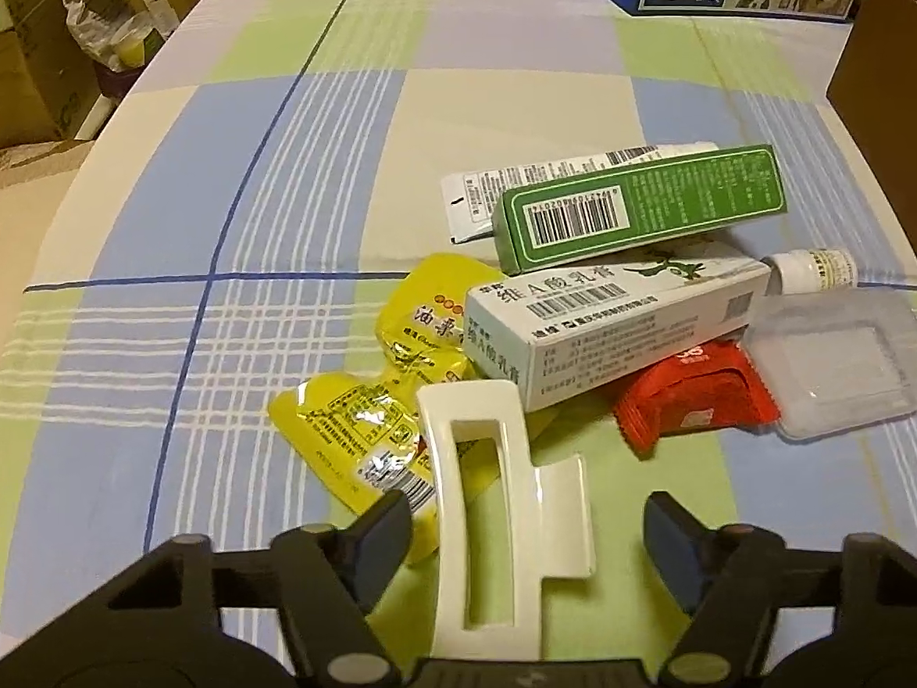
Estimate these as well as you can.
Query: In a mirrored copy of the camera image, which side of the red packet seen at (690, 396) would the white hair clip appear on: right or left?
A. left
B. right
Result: B
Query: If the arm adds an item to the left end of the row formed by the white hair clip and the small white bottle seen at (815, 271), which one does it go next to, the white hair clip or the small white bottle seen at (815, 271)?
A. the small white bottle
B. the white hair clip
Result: B
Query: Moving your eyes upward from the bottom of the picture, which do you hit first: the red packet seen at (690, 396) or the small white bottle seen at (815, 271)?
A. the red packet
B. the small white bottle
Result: A
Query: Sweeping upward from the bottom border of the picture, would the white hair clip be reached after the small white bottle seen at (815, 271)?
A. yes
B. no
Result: B
